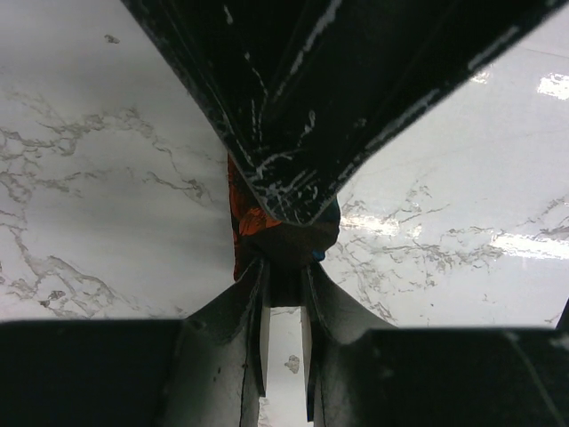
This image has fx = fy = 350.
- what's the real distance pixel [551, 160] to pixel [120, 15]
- 19.8 cm
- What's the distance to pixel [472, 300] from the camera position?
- 18.0 cm
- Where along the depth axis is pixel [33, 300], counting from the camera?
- 16.3 cm
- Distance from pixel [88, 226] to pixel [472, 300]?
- 19.1 cm
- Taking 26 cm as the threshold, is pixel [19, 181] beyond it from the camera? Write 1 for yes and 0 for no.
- 0
